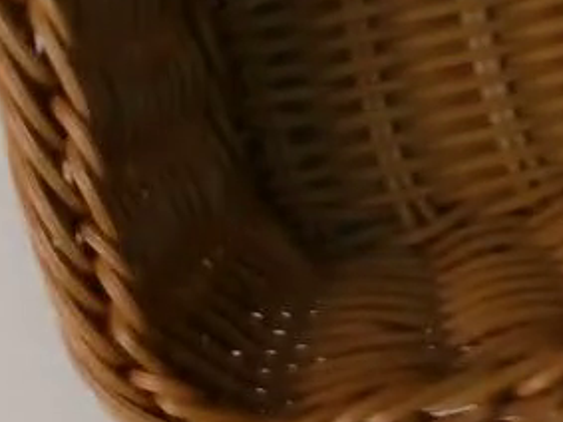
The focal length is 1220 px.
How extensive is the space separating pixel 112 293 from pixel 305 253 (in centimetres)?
6.6

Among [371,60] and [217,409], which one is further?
[371,60]

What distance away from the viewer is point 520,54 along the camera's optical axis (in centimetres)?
25.9

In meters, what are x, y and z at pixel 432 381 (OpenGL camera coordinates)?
(0.025, -0.029, -0.204)

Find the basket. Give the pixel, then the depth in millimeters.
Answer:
[182, 385], 201 millimeters

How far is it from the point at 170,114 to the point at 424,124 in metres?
0.058

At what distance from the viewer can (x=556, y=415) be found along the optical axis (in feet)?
0.650

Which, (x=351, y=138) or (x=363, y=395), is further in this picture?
(x=351, y=138)

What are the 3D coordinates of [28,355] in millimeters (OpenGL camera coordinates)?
(-54, -31, -271)

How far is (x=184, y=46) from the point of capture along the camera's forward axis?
25.0 cm

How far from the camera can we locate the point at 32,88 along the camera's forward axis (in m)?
0.204

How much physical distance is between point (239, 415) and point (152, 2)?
8.6 centimetres

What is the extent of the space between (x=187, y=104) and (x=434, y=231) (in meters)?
0.060

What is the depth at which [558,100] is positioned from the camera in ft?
0.851

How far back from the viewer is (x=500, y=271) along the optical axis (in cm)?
23.7

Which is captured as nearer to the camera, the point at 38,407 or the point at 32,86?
the point at 32,86

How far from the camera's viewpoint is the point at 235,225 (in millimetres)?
249

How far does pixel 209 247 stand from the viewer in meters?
0.236
